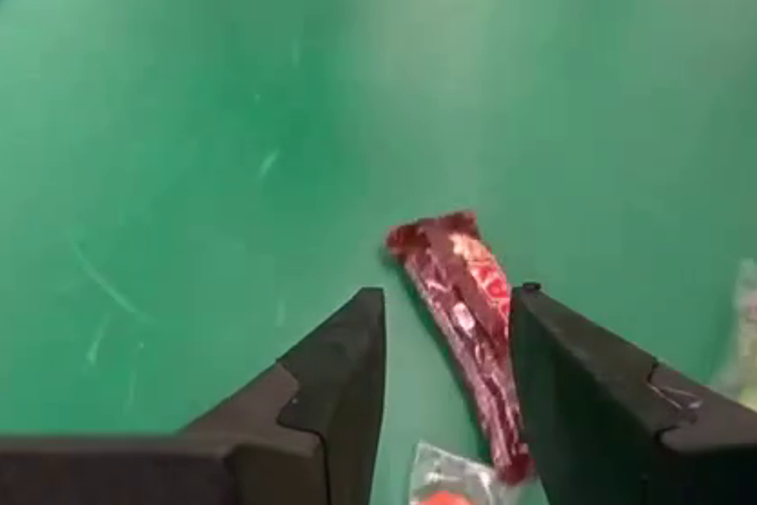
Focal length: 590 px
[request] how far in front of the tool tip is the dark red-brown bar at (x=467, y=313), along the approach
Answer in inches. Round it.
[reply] 3
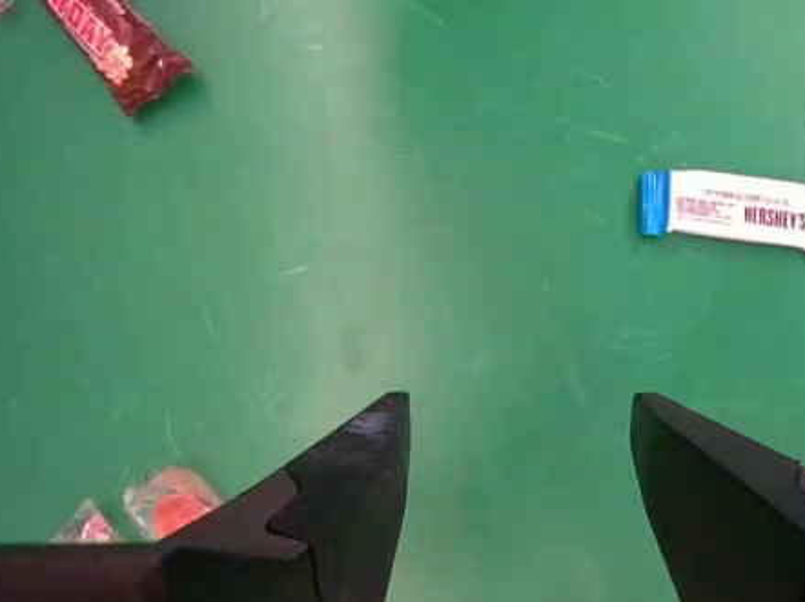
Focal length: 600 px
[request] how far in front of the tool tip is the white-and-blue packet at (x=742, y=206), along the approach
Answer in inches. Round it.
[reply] 7
